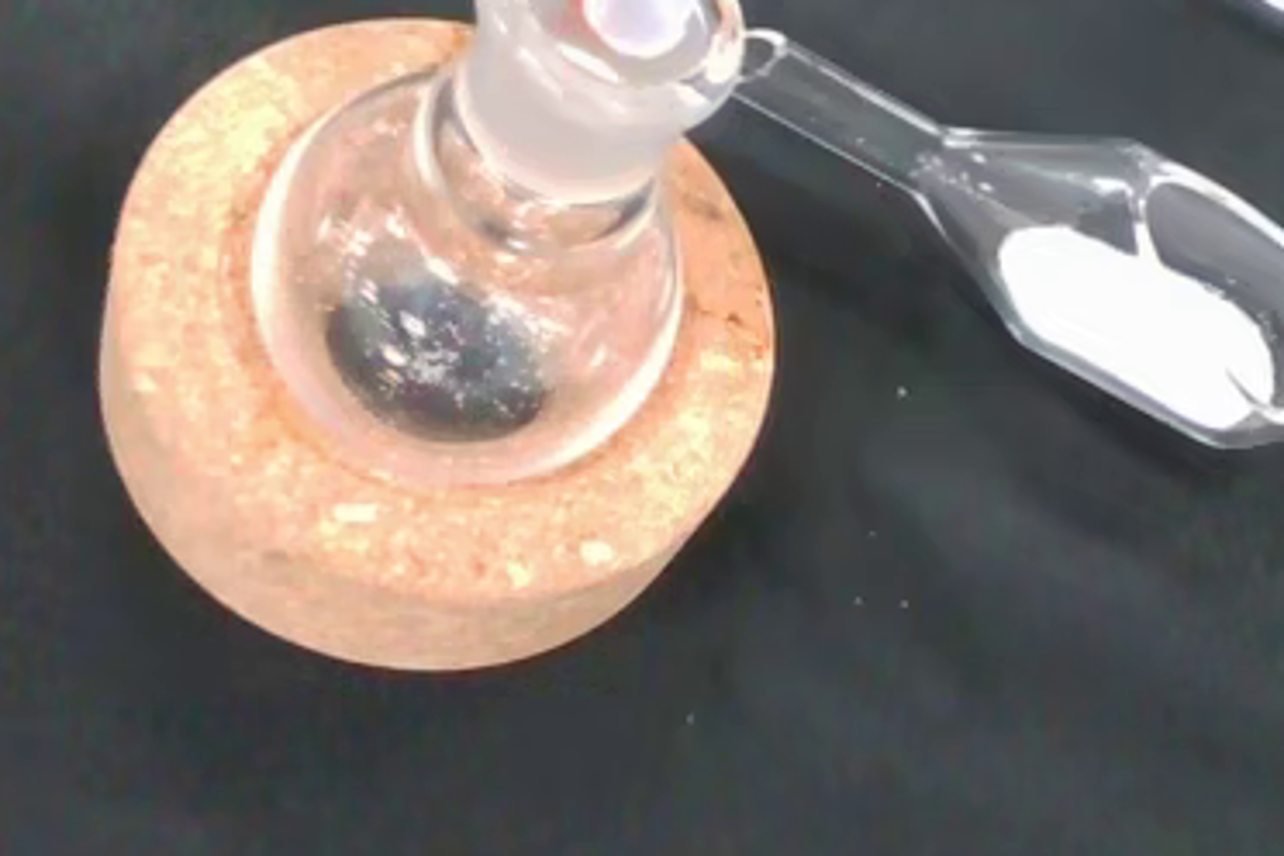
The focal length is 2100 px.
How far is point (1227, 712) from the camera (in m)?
0.31
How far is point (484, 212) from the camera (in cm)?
22.7
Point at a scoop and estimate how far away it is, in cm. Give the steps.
Location: (1123, 264)
Endpoints: (994, 303), (1083, 140)
Size in pixels = √((1083 − 994)² + (303 − 140)²) = 186 px
Actual size ≈ 2.8 cm
Depth = focal length × actual size ÷ size in pixels = 2100 × 2.8 ÷ 186 = 31.6 cm
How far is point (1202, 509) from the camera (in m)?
0.33
